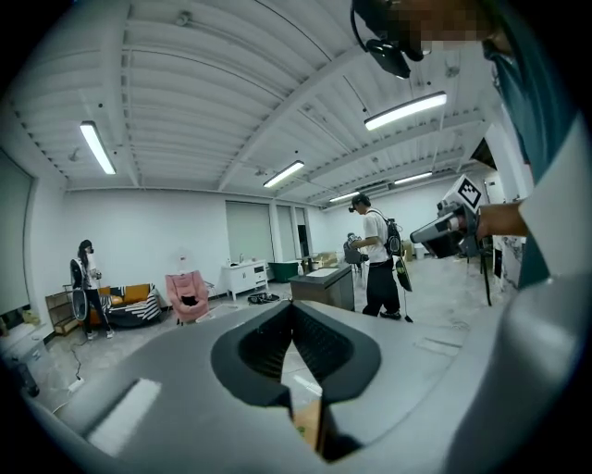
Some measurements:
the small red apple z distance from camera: No small red apple in this image.
